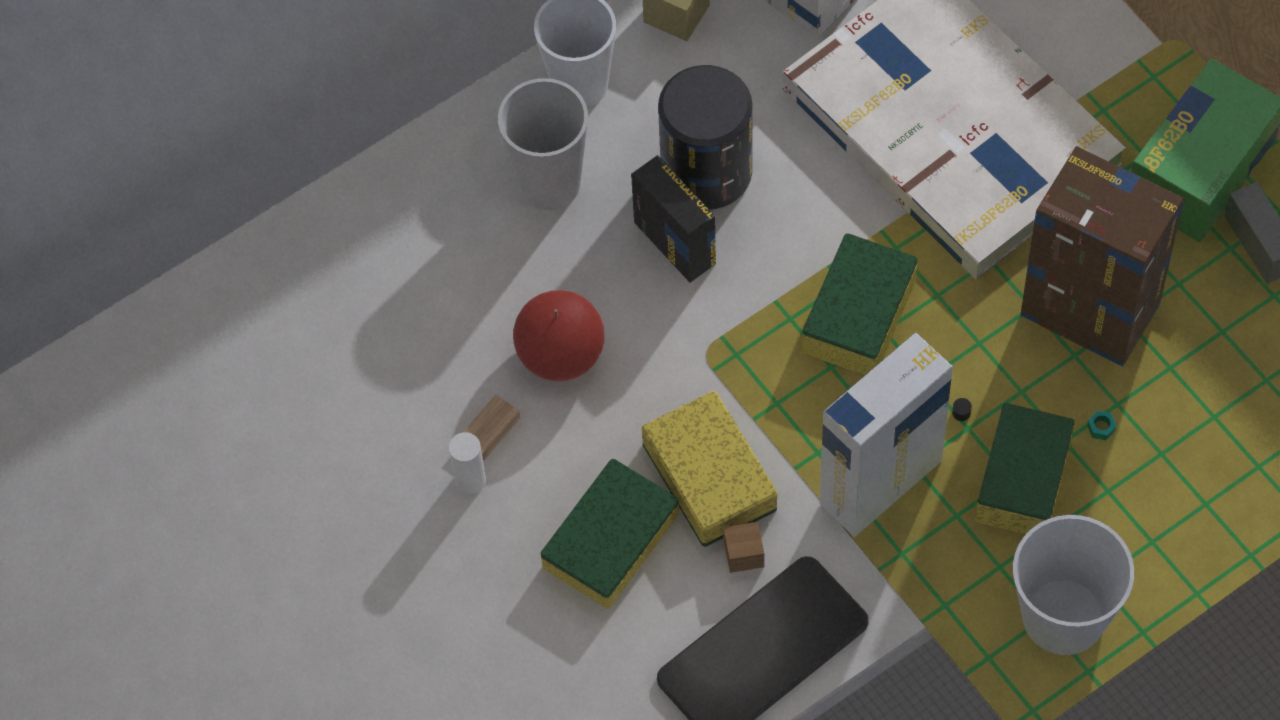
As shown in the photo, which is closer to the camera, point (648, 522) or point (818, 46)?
point (648, 522)

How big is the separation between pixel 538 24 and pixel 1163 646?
3.803 ft

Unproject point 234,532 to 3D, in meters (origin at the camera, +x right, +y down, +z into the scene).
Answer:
(-0.313, 0.133, 2.700)

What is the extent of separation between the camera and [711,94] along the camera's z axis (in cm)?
273.5

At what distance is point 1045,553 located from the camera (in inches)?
103.07

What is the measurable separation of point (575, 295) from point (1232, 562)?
21.47 inches

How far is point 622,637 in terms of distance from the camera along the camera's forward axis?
8.699ft

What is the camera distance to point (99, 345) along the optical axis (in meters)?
2.776

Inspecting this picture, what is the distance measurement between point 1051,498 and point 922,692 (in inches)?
37.89

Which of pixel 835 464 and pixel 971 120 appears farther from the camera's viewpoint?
pixel 971 120

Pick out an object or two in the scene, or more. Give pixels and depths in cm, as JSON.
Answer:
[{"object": "nut", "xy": [1098, 432], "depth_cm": 270.4}, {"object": "box", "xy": [884, 434], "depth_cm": 255.5}]

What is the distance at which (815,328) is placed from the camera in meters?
2.719

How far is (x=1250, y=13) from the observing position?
10.360 feet

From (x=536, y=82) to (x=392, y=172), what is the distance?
16.3 cm

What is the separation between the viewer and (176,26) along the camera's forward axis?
2679 millimetres

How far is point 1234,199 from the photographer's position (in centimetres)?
276.2

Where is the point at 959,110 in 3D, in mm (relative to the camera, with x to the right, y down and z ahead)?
(258, -201, 2816)

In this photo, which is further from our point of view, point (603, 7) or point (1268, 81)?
point (1268, 81)
